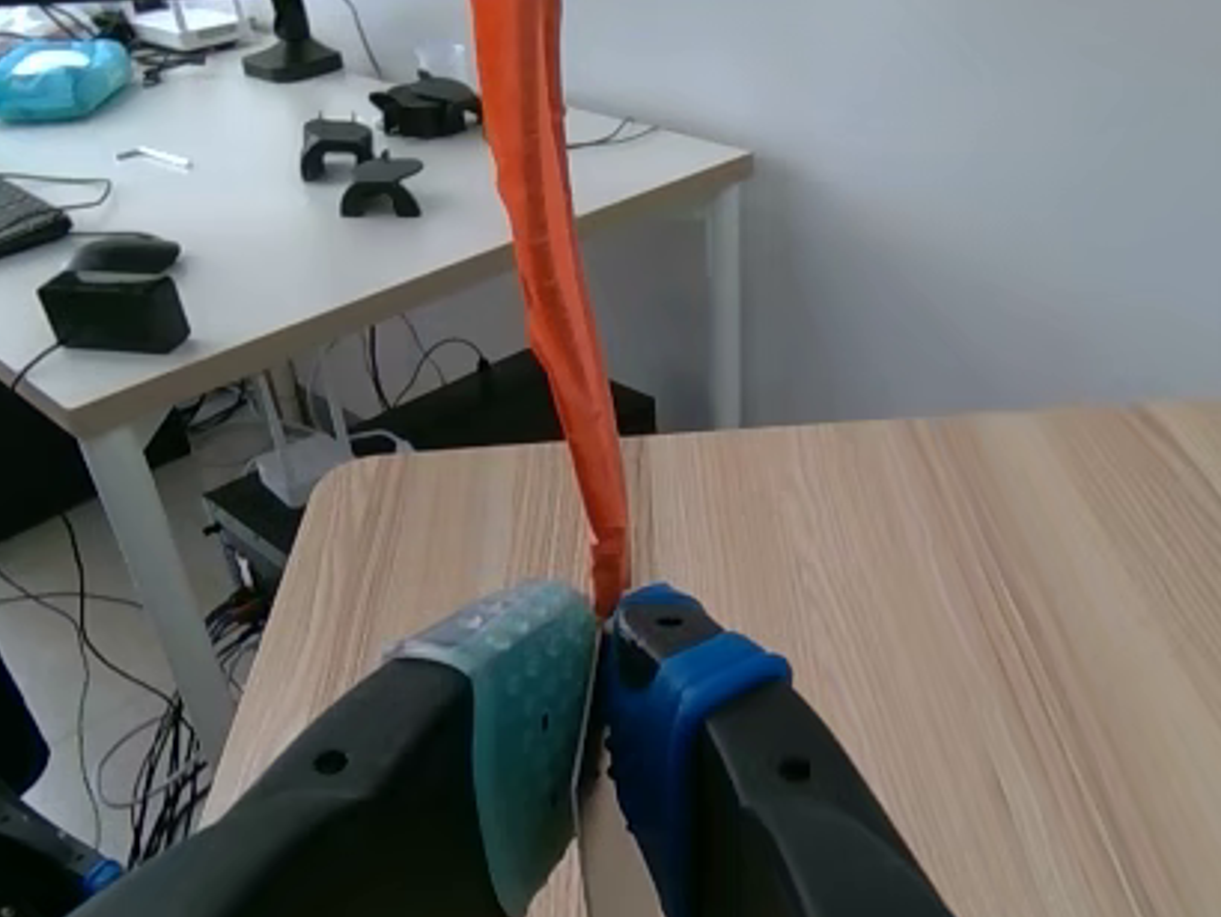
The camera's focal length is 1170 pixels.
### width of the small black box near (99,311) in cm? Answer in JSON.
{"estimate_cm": 6}

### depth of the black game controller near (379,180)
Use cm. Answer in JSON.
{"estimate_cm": 107}

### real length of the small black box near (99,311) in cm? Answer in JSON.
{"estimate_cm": 10}

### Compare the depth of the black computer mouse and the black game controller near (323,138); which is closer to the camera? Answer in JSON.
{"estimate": "black computer mouse"}

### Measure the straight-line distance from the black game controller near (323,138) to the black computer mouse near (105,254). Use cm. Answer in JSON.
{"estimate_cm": 33}

